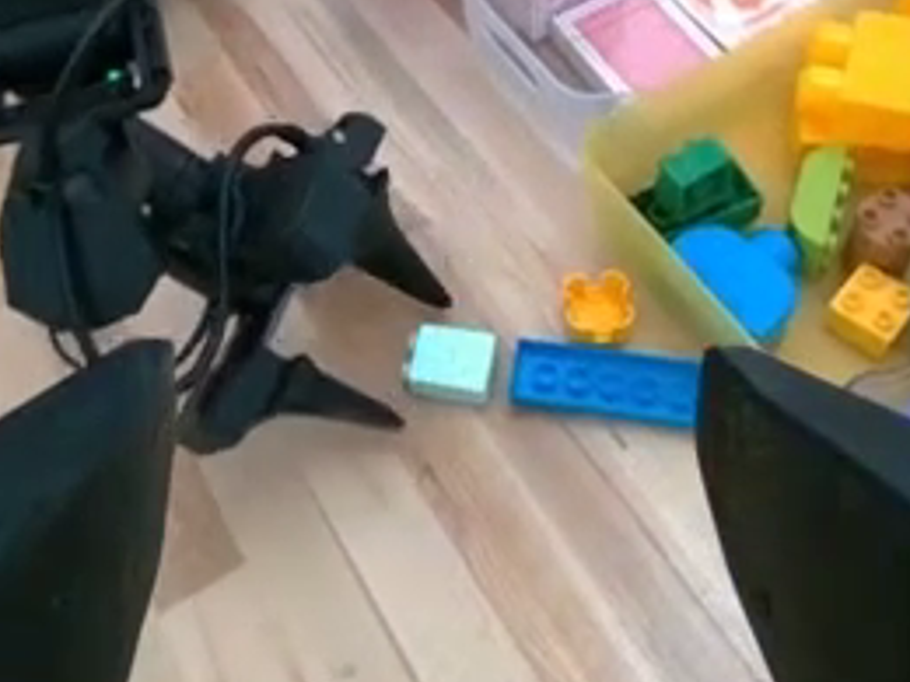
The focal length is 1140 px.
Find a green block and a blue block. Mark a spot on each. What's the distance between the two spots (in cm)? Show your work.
Green block: pixel (827, 169), depth ≈ 56.9 cm
Blue block: pixel (740, 264), depth ≈ 54.6 cm
Offset in the image plane ≈ 7.0 cm
Depth offset = 56.9 − 54.6 = 2.3 cm
Straight-line distance = √(offset in the image plane² + depth offset²) = √(7.0² + 2.3²) = 7.4 cm
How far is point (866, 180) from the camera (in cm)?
58.6
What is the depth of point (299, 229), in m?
0.48
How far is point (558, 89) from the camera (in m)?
0.58
